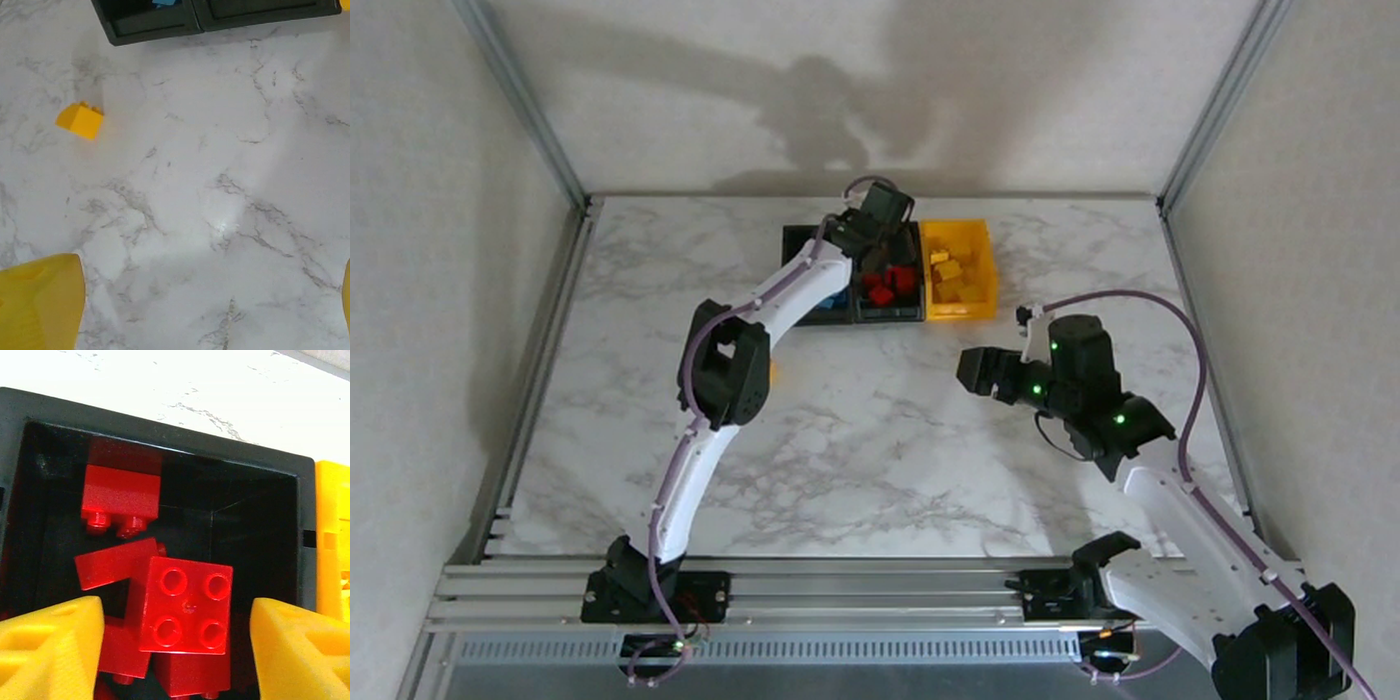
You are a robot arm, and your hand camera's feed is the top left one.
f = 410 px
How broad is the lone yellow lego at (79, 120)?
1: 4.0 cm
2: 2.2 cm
1

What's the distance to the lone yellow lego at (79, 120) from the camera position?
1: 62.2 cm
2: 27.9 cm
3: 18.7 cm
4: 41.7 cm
4

